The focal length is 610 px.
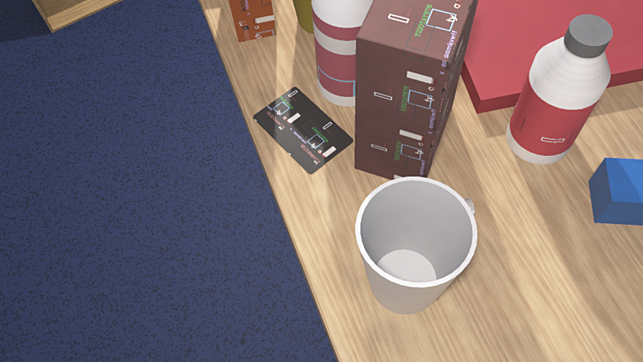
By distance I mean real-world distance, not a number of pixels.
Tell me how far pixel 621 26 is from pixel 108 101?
1211 mm

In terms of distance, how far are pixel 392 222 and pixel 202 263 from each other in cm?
88.1

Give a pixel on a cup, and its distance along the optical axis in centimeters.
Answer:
[414, 241], 49.2 centimeters

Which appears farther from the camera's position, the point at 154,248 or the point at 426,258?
the point at 154,248

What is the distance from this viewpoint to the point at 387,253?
0.504 metres

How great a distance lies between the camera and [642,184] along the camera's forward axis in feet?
1.592

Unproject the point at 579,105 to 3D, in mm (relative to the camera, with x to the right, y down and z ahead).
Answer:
(197, -58, 466)

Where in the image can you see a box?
(407,82)

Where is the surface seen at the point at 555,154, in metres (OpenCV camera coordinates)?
(0.203, -0.023, 0.530)

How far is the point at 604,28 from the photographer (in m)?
0.435

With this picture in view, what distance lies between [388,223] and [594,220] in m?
0.184

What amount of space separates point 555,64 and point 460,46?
85 millimetres

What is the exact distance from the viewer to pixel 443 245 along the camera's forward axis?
0.466 meters

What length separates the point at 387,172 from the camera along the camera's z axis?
0.531 meters

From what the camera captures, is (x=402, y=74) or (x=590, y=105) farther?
(x=590, y=105)

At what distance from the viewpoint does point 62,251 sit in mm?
1310

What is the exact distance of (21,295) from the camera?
4.150 feet

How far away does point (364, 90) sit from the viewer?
444mm

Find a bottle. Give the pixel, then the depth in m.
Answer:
[560,91], 0.459 m

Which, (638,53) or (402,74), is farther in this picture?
(638,53)

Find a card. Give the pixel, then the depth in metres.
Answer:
(303, 130), 0.571 metres
